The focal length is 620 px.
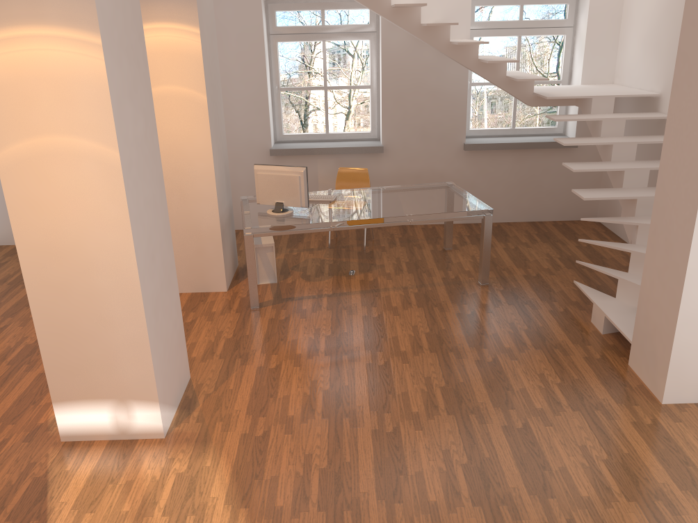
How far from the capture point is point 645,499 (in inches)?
125

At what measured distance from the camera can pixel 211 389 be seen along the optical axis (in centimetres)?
426

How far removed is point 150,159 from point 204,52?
192 centimetres

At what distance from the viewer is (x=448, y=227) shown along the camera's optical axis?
263 inches

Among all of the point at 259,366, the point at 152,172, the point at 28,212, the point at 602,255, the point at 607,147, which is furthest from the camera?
the point at 602,255

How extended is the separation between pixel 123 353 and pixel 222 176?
103 inches

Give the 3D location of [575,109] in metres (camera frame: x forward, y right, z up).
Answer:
(7.25, 2.67, 1.79)

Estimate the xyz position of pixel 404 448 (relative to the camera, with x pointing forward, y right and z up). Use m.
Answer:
(3.62, 0.33, -1.10)

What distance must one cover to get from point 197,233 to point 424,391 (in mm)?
2654

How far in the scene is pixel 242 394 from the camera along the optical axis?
4.20 m

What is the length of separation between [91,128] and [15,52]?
0.47m

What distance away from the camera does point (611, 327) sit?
4866 mm

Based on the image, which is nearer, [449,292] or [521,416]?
[521,416]

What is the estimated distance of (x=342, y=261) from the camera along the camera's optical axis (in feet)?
21.4

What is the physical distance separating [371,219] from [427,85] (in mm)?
2448

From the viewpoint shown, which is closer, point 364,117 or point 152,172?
point 152,172

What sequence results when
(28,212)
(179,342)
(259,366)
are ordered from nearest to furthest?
(28,212), (179,342), (259,366)

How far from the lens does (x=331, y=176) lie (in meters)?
7.42

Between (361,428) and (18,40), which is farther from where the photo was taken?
(361,428)

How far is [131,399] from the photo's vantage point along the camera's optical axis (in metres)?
3.67

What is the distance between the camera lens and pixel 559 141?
572 centimetres

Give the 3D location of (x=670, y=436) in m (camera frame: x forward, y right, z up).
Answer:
(3.66, 1.91, -1.04)

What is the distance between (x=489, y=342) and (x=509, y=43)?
5.72m
